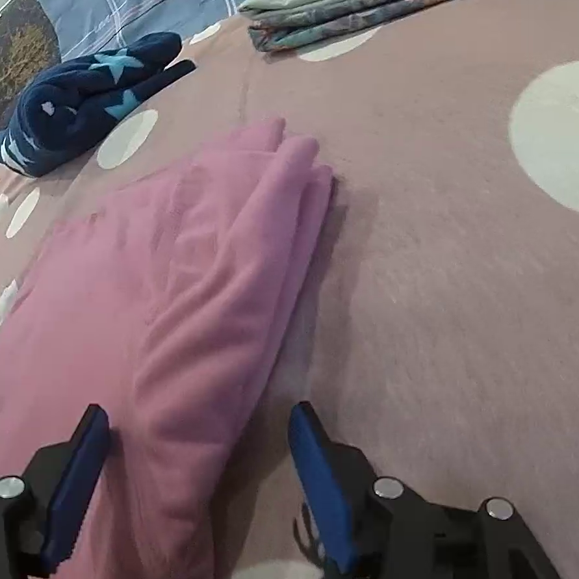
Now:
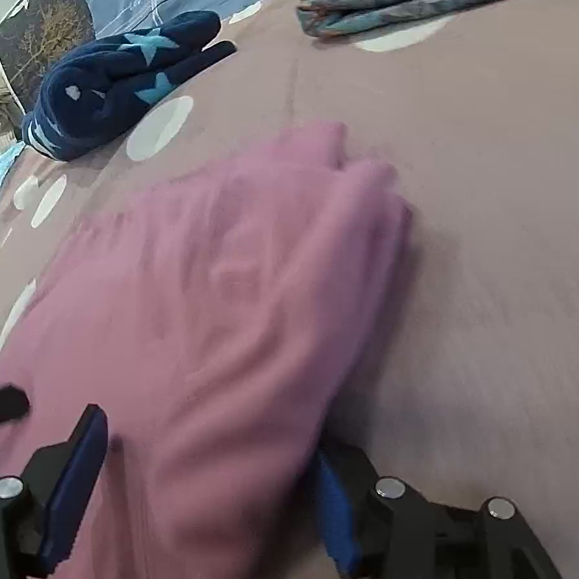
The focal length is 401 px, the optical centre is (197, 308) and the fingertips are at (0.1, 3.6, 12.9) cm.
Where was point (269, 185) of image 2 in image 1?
[221, 169]
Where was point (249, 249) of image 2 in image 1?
[206, 220]
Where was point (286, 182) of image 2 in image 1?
[235, 165]
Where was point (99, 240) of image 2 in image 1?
[74, 237]
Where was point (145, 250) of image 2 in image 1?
[118, 236]
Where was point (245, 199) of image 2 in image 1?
[202, 183]
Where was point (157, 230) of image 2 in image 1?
[128, 219]
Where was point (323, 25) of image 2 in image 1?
[272, 41]
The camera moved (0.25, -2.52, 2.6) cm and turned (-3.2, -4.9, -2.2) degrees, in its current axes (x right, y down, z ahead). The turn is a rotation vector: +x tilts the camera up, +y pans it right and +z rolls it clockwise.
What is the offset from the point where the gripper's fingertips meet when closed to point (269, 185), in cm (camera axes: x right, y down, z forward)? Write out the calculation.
Match in image 1: (221, 169)
Lens distortion: small
Without the rotation = (221, 169) rotated by (3.2, 4.9, 2.2) degrees = (263, 144)
Disparity in y = 144 - 185 = -41 px
Pixels from centre = 144 - 308 = -164 px
Depth = (focal length * move down - pixels from centre * move ahead) / disparity = (401 * (-2.52) - (-164) * 2.6) / (-41) = (-1010.52 - (-426.4)) / (-41) = -584.12 / (-41) = 14.2 cm
Right of the camera ~ 2.7 cm
Down from the camera ~ -4.6 cm
Offset = (right, down, depth) - fingertips = (2.7, -4.6, 14.2) - (0.1, 3.6, 12.9) = (2.6, -8.2, 1.3) cm
If I closed now, would that point be between the fingertips? no
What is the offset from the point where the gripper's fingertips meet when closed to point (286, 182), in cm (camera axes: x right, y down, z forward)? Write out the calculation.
Match in image 1: (235, 165)
Lens distortion: small
Without the rotation = (235, 165) rotated by (3.2, 4.9, 2.2) degrees = (277, 140)
Disparity in y = 140 - 182 = -42 px
Pixels from centre = 140 - 308 = -168 px
Depth = (focal length * move down - pixels from centre * move ahead) / disparity = (401 * (-2.52) - (-168) * 2.6) / (-42) = (-1010.52 - (-436.8)) / (-42) = -573.72 / (-42) = 13.7 cm
Right of the camera ~ 3.2 cm
Down from the camera ~ -4.5 cm
Offset = (right, down, depth) - fingertips = (3.2, -4.5, 13.7) - (0.1, 3.6, 12.9) = (3.1, -8.1, 0.8) cm
If I closed now, would that point be between the fingertips? no
